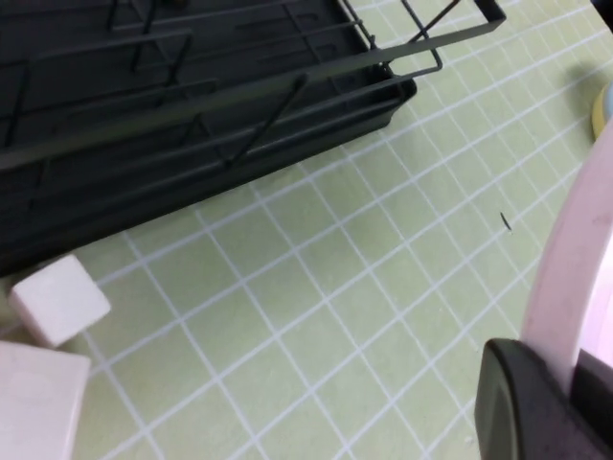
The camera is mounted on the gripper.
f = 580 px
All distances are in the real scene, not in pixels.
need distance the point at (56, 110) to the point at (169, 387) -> 7 inches
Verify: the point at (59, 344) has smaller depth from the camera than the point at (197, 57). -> yes
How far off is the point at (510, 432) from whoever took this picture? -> 4 inches
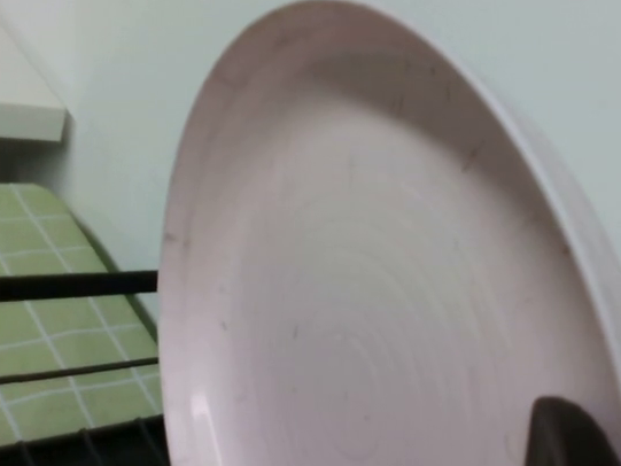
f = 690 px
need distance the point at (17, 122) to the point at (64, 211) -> 7 inches
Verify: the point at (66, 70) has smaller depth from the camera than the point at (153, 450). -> no
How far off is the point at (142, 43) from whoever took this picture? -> 21 inches
